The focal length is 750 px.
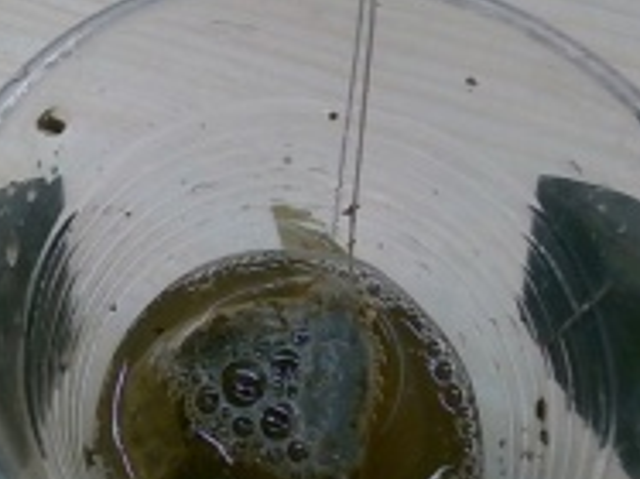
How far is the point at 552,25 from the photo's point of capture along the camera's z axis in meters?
0.23

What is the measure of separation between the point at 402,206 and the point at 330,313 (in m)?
0.03

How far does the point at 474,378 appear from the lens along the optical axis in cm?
12.8

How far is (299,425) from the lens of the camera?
0.12 m

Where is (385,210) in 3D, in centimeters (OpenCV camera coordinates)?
(1.1, -0.5, 13.1)

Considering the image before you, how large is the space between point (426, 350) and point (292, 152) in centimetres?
4.2

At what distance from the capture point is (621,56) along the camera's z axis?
222 millimetres

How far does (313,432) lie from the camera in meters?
0.12

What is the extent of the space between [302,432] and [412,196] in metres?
0.04

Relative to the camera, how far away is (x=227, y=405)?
127 millimetres

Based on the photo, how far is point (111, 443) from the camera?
0.12 meters

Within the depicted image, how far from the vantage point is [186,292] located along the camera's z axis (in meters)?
0.14

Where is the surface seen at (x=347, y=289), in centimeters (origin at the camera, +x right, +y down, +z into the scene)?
(0.5, 0.9, 14.2)

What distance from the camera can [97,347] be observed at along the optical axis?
4.84 inches

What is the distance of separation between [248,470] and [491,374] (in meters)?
0.04

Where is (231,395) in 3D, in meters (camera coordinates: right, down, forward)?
(-0.015, 0.026, 0.128)

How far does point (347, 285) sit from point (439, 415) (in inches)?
1.14

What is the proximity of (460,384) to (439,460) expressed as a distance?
0.01 meters
